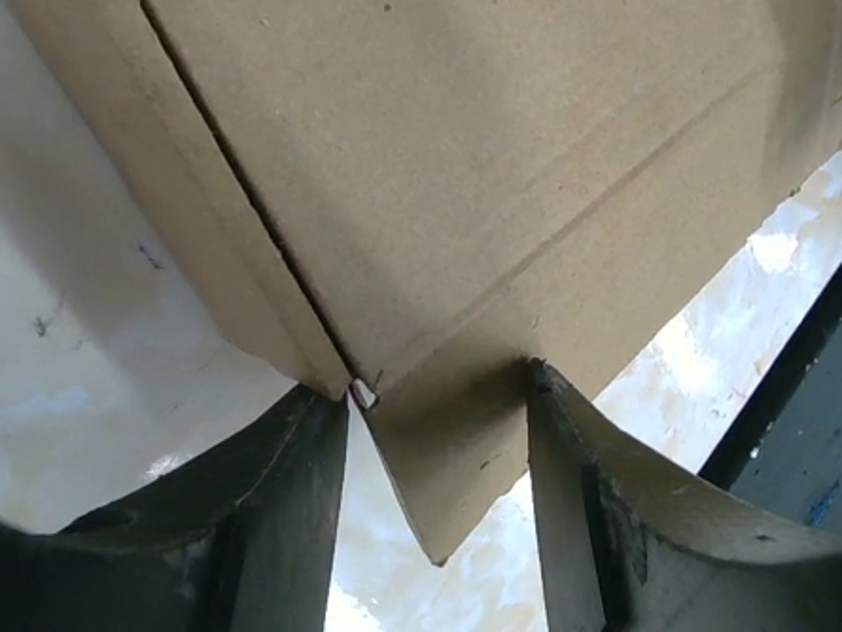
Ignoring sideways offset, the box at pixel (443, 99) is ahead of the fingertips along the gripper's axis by 0.7 in.
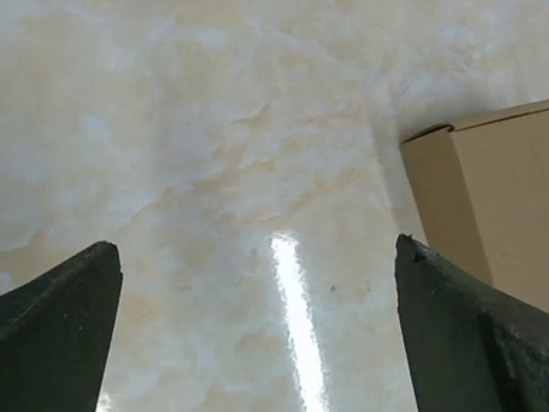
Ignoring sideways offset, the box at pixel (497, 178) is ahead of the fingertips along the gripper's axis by 5.0 in.
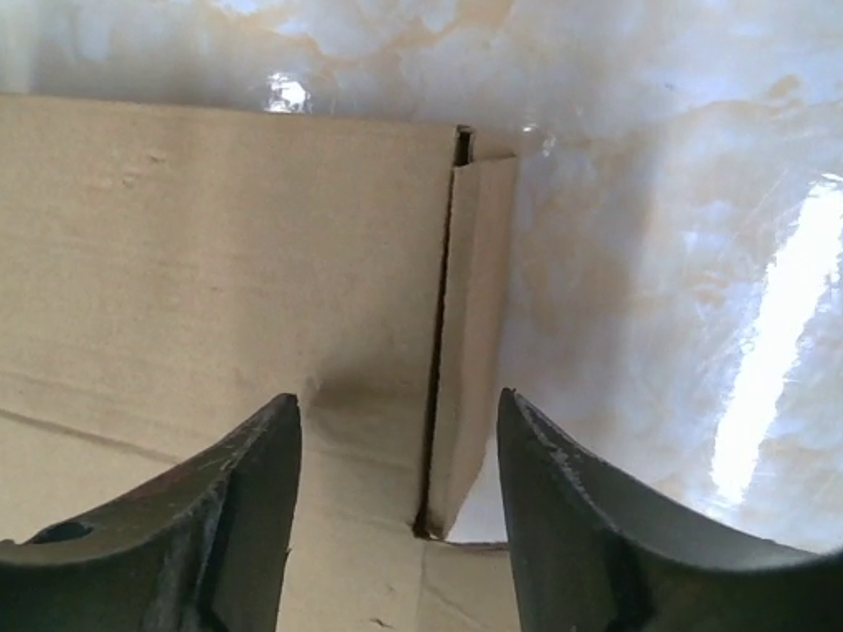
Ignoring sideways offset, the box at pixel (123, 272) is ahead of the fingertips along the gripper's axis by 1.4 in.
